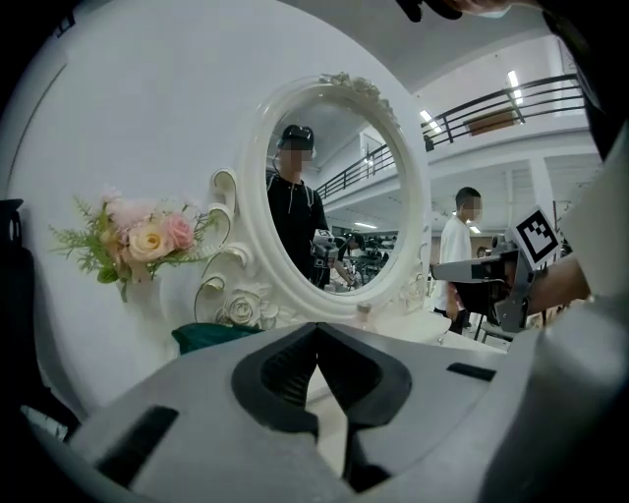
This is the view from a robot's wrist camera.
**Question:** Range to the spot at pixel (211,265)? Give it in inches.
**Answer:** 8.5 inches

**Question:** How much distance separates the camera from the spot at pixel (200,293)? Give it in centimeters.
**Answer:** 20.8 centimeters

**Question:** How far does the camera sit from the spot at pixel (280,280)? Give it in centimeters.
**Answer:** 25.5 centimeters

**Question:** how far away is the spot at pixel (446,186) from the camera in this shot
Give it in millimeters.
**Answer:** 2231 millimeters

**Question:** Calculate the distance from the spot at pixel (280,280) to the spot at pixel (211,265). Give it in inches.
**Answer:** 4.7 inches

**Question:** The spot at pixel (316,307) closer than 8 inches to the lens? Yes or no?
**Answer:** No

